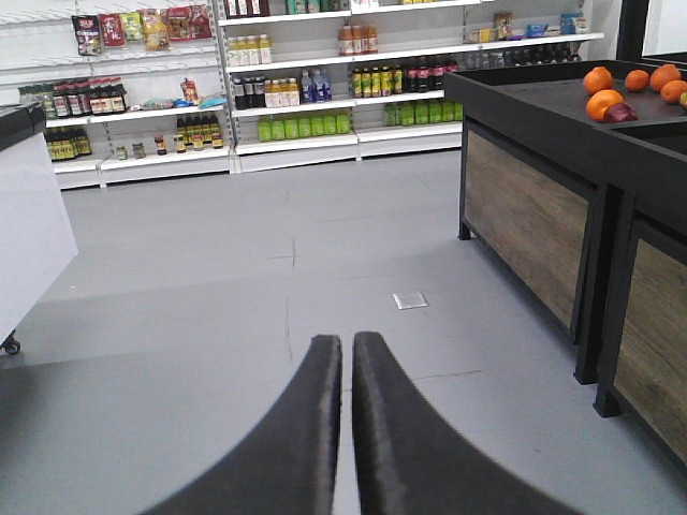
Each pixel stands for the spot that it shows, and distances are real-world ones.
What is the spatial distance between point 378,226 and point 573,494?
173.2cm

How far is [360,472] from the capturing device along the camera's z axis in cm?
10.1

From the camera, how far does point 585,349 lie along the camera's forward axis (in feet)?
4.82

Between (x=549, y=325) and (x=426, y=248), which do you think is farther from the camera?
(x=426, y=248)

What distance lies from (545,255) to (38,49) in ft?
12.62

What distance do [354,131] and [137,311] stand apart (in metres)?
2.53

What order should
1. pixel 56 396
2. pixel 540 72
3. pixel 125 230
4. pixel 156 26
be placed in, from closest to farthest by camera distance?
pixel 56 396 < pixel 540 72 < pixel 125 230 < pixel 156 26

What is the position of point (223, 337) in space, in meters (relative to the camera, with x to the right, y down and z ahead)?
(-0.423, 0.347, 1.911)

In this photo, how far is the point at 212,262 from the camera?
2524 mm

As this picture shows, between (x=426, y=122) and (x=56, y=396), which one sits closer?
(x=56, y=396)

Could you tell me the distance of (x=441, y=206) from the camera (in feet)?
9.77

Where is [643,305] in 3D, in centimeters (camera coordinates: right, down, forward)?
(66.1, 14.1, 117.5)

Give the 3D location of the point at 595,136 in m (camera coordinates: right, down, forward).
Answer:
(0.577, -0.238, 1.219)

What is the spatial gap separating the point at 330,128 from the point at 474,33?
1293 millimetres

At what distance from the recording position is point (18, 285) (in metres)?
1.47

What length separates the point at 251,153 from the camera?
12.830ft

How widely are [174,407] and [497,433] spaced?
36.24 inches

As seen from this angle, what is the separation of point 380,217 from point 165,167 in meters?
1.83

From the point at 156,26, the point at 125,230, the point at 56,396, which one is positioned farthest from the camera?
the point at 156,26

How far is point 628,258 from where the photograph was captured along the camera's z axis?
3.962 feet

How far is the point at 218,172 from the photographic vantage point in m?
3.97

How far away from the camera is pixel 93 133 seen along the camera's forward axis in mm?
4039

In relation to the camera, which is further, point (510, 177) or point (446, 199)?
point (446, 199)
